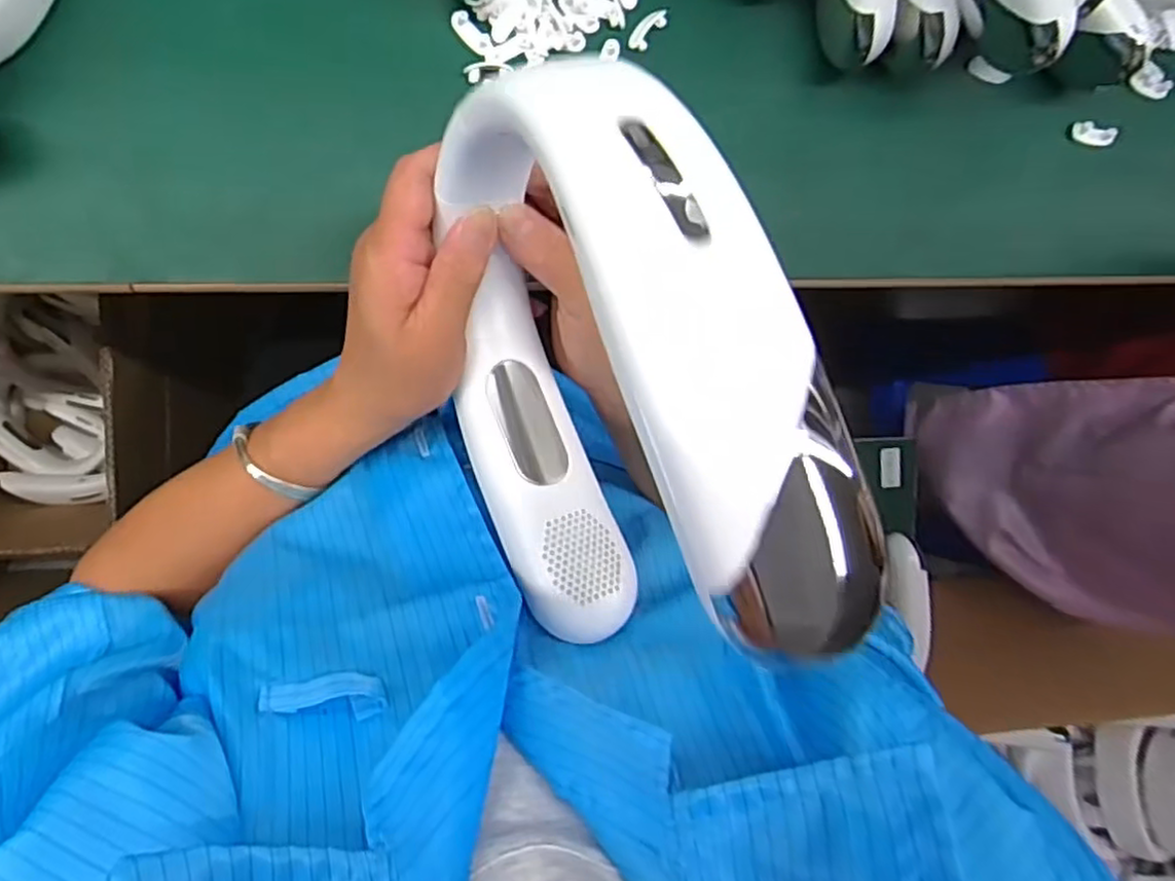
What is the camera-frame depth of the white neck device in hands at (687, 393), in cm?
26.7
